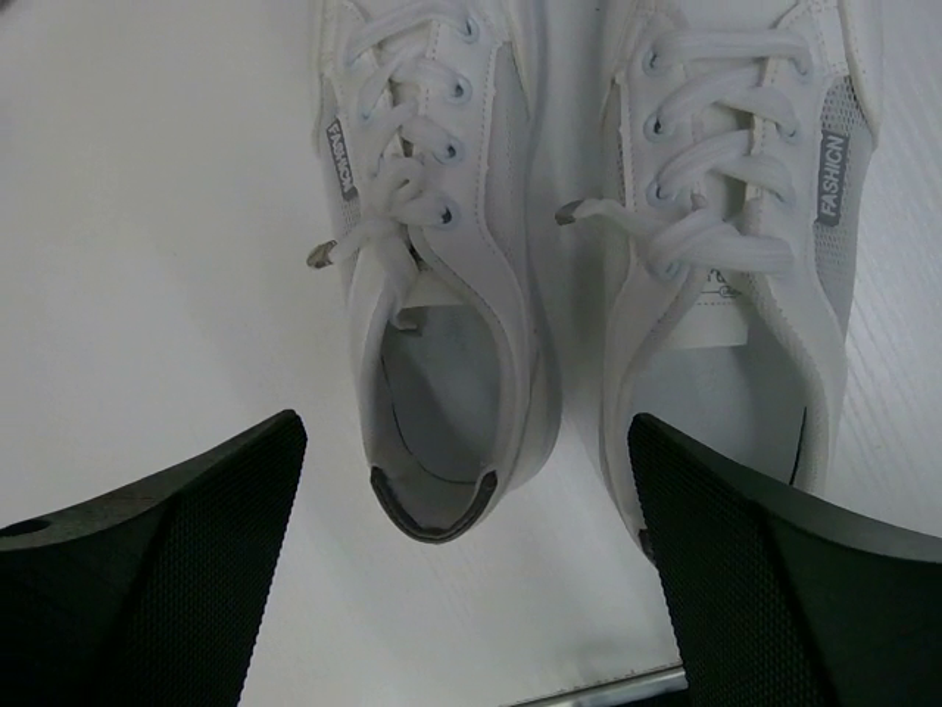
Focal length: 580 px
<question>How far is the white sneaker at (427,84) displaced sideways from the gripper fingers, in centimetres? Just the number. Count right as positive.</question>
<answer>-1.1</answer>
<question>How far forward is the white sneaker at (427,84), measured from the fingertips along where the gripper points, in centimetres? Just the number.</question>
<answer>8.5</answer>
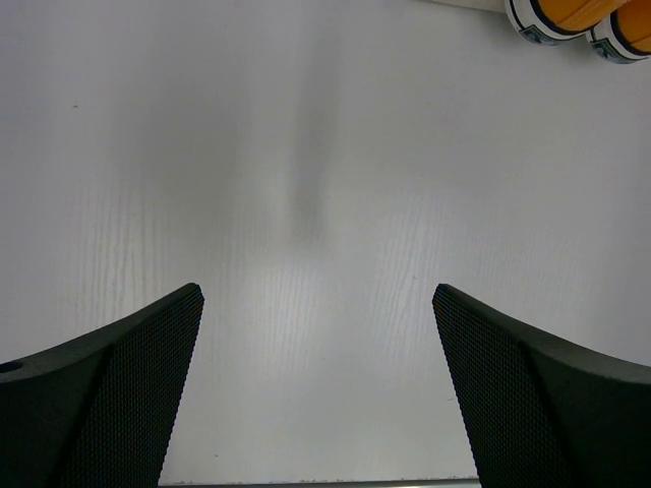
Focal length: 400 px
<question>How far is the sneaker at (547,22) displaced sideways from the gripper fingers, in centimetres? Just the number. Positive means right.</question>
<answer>+15.0</answer>
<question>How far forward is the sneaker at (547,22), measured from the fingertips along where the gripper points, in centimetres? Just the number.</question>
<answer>19.6</answer>
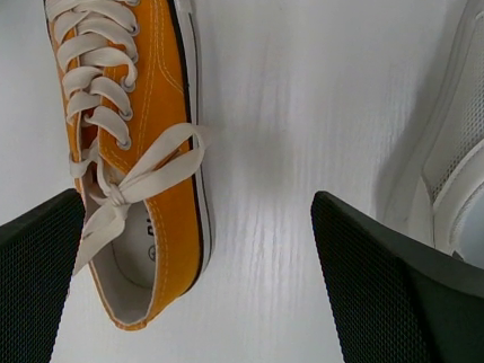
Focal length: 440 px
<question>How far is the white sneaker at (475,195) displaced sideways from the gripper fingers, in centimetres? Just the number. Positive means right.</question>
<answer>+12.0</answer>
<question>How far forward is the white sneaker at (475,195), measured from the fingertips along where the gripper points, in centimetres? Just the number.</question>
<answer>2.4</answer>
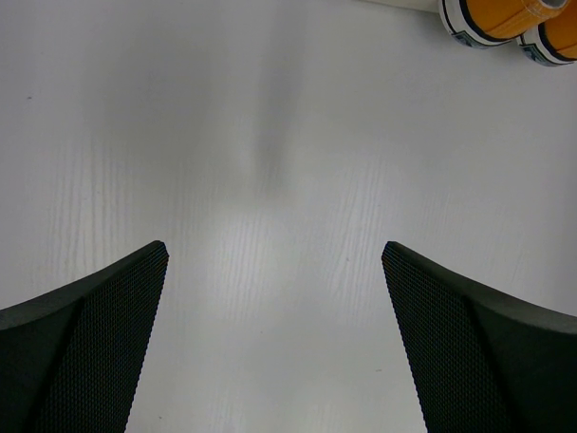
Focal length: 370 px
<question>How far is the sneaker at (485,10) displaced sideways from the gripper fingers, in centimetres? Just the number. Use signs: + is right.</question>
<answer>+13.7</answer>
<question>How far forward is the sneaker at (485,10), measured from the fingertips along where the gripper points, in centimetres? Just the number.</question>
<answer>17.0</answer>
